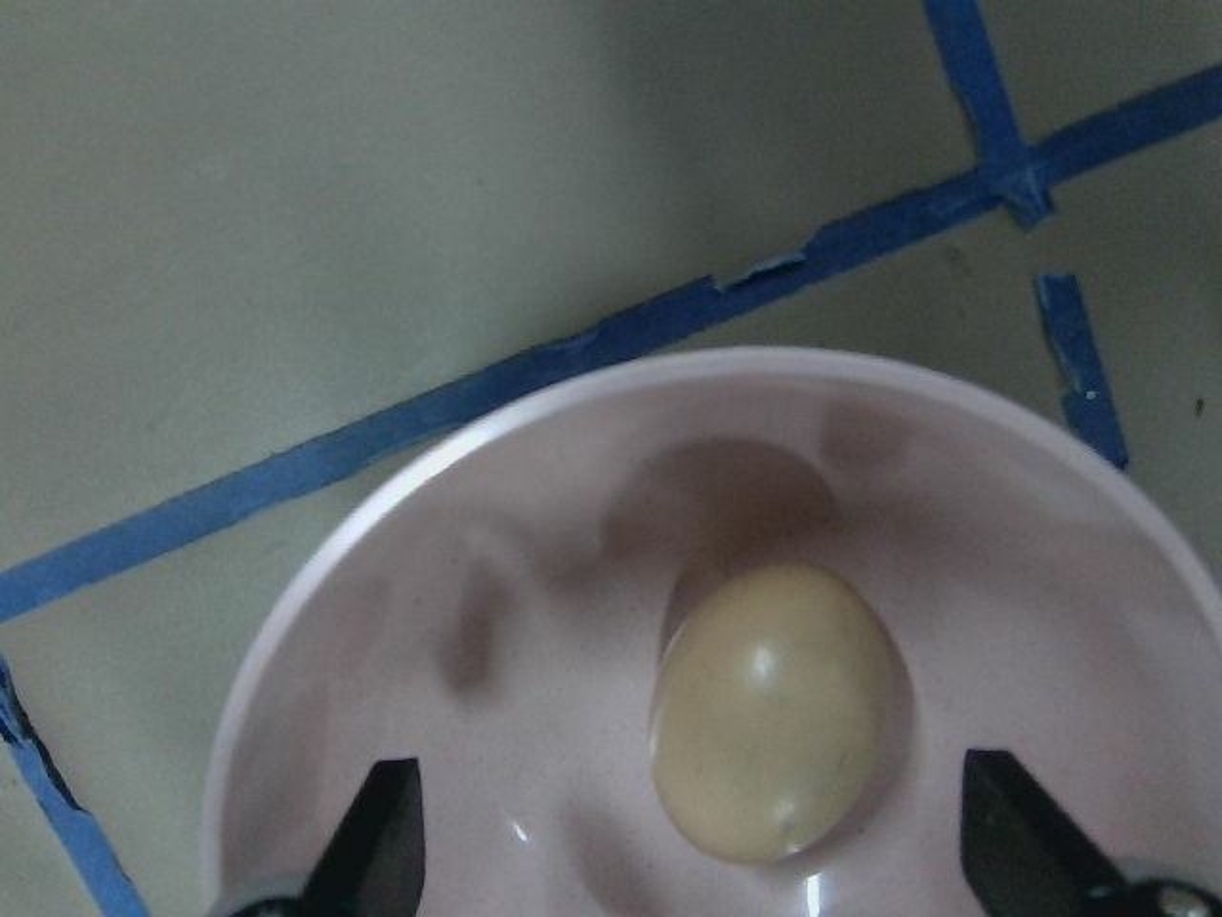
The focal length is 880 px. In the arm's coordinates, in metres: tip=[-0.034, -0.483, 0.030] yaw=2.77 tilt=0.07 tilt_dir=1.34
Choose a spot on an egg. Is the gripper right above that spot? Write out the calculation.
Egg: at (774, 679)
Where the gripper would land: (684, 778)
Error right in the image ≈ 0.015 m
Error up in the image ≈ 0.020 m
Image right, in the arm's axes = (cos(yaw), sin(yaw)) = (cos(2.77), sin(2.77)) = (-0.932, 0.363)
Image up, in the arm's axes = (-sin(yaw), cos(yaw)) = (-0.363, -0.932)
Move = error right · image right + error up · image up = 0.015 · (-0.932, 0.363) + 0.020 · (-0.363, -0.932) = (-0.021, -0.013) m
Target = tip + move = (-0.034, -0.483) + (-0.021, -0.013) = (-0.055, -0.496) m
Length of the move = √((-0.021)² + (-0.013)²) = 0.025 m
Lined up (within 0.02 m)? 0.025 ≥ 0.02, so no
